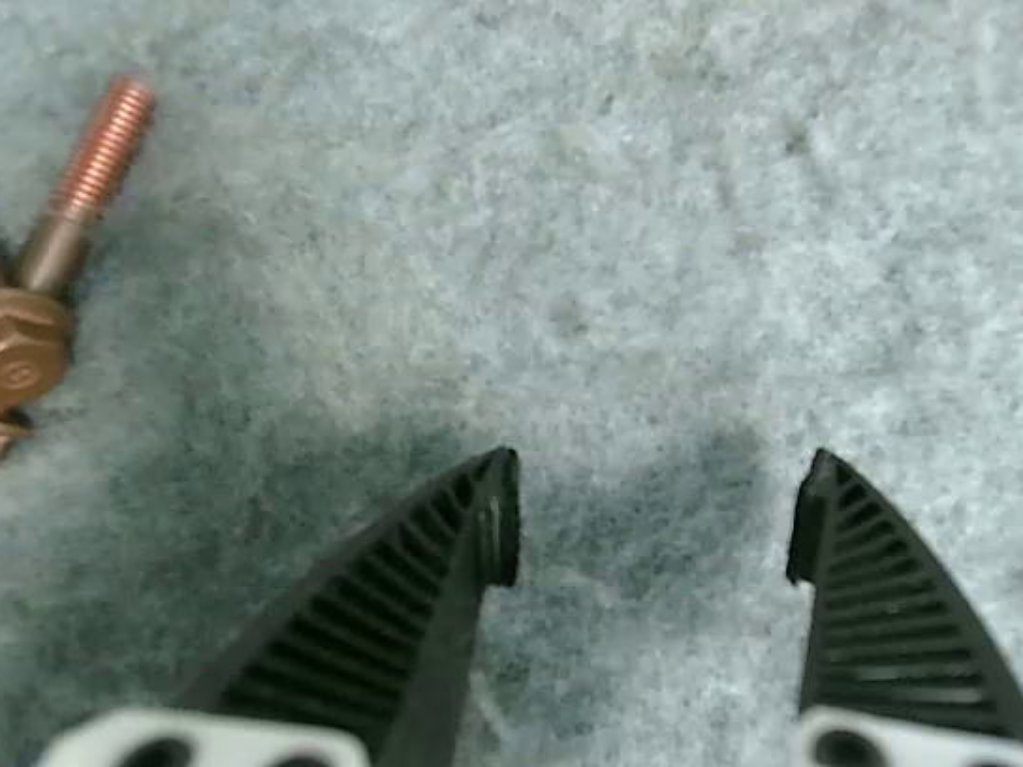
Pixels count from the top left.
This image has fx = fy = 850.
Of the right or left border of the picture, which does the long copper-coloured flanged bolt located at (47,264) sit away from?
right
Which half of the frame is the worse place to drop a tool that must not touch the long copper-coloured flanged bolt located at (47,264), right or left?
left
